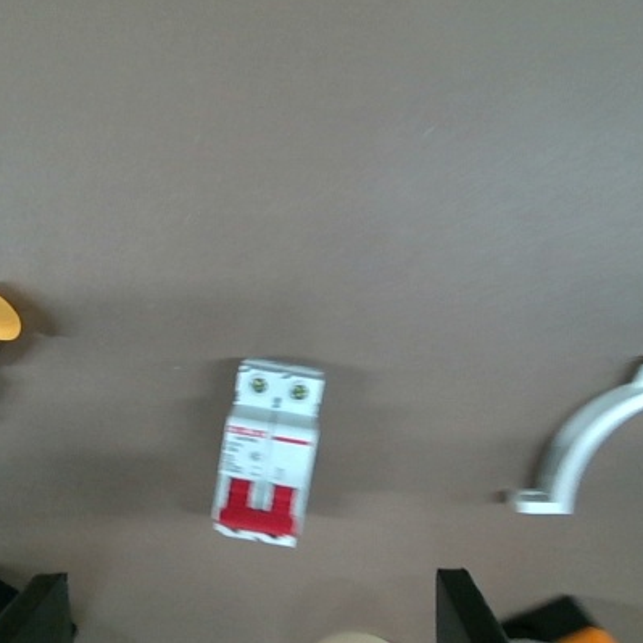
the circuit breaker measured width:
38 millimeters
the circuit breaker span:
76 millimeters
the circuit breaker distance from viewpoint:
250 millimeters
